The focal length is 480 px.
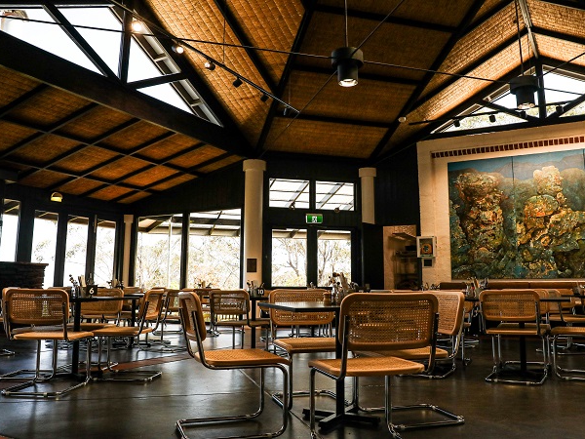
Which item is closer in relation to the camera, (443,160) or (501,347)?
(501,347)

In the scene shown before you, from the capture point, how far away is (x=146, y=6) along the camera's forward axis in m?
8.85

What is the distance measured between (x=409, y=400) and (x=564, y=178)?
9258 millimetres

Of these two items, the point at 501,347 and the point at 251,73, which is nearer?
the point at 501,347

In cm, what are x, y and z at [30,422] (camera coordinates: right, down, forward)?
(-176, 137, 328)

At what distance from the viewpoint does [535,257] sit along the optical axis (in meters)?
11.1

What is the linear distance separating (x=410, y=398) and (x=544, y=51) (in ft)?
33.3

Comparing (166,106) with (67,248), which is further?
(67,248)

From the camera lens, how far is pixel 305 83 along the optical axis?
9802mm

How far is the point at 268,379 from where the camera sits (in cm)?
500

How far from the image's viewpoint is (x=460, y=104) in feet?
40.3

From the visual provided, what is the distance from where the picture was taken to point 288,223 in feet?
40.4

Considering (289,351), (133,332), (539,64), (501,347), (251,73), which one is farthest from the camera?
(539,64)

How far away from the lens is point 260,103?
10513 mm

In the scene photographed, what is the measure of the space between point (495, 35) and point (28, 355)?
10271 millimetres

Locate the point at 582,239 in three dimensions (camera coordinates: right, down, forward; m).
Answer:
(6.52, 0.45, 10.74)

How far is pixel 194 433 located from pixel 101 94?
6.89 metres

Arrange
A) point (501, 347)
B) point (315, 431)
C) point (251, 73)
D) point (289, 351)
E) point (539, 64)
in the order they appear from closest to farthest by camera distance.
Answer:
point (315, 431), point (289, 351), point (501, 347), point (251, 73), point (539, 64)

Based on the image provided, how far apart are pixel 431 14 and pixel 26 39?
21.1 ft

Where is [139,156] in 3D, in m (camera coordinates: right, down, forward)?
(-3.51, -1.45, 11.19)

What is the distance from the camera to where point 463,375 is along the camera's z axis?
5164 mm

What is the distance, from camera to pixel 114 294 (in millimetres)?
6818

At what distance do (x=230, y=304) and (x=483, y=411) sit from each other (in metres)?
4.07
